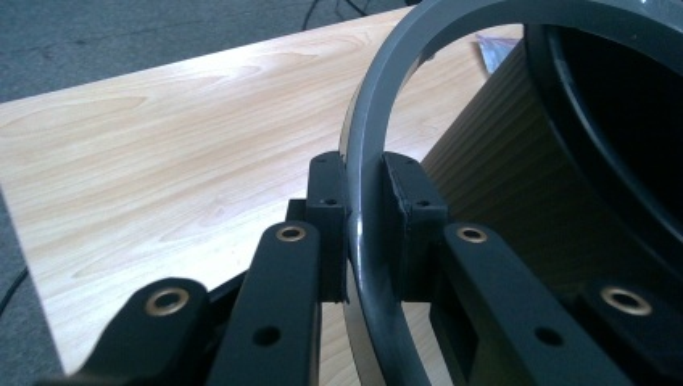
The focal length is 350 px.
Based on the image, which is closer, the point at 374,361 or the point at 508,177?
the point at 374,361

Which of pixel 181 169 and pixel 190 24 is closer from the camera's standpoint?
pixel 181 169

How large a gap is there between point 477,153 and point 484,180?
21 millimetres

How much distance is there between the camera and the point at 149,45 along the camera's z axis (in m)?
1.157

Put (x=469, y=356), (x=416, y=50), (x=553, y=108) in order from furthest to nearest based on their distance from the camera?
(x=553, y=108) > (x=416, y=50) > (x=469, y=356)

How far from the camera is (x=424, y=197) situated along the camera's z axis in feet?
0.273

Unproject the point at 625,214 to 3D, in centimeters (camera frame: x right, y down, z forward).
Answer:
(12.9, 1.0, 15.7)

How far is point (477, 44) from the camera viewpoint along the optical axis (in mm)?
593

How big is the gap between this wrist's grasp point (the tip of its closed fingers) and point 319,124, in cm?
34.9

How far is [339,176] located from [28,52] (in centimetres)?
139.4

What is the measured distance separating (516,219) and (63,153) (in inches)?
16.49

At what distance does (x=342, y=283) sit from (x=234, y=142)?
0.351 metres

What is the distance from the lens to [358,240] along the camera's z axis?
0.304ft

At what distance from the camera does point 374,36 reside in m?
0.536

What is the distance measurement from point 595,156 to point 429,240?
0.130 m

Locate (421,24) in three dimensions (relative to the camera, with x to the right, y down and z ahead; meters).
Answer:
(0.030, -0.062, 0.129)

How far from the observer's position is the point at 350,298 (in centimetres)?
9.0

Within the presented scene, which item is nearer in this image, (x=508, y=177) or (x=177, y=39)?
(x=508, y=177)

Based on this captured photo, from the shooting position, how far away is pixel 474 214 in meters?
0.264

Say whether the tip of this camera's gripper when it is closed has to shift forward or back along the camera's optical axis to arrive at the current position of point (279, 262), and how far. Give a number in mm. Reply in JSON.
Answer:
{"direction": "back", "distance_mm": 41}

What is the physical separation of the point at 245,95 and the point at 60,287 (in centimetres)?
27.4

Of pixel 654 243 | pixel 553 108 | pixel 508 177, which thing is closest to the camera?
pixel 654 243

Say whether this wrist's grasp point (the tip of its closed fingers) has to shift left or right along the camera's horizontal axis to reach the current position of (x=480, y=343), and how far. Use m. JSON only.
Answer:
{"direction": "right", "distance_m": 0.019}

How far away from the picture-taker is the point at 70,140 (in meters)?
0.359

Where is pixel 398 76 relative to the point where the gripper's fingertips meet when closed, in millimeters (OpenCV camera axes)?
(15, -35, 12)

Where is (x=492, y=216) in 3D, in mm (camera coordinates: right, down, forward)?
(105, 16, 244)

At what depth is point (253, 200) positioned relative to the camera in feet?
1.259
